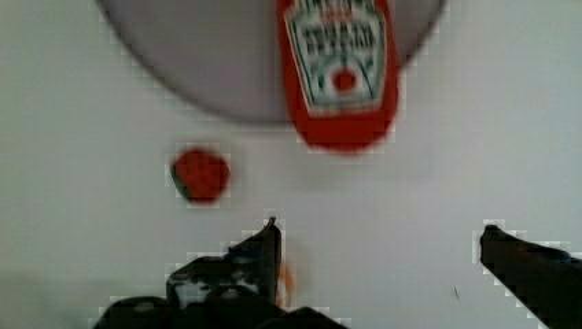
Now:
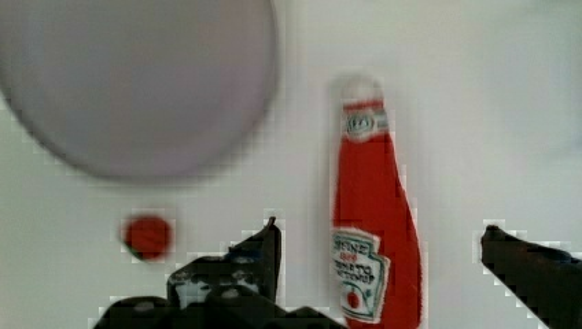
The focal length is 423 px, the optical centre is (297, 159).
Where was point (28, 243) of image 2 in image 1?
out of view
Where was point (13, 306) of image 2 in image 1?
out of view
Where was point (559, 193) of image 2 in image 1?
[456, 259]
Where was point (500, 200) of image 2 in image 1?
[383, 241]
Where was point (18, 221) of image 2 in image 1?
out of view
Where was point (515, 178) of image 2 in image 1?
[408, 222]
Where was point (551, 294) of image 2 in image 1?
on the gripper
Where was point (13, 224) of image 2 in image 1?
out of view
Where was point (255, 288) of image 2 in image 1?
on the gripper
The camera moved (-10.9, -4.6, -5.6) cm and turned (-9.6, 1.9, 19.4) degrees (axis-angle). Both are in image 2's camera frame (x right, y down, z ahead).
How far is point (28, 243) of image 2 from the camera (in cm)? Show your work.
In image 1: out of view, so can't triangulate
Estimated depth ≈ 32.0 cm
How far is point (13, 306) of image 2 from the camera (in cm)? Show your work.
In image 1: out of view, so can't triangulate
Estimated depth ≈ 32.5 cm
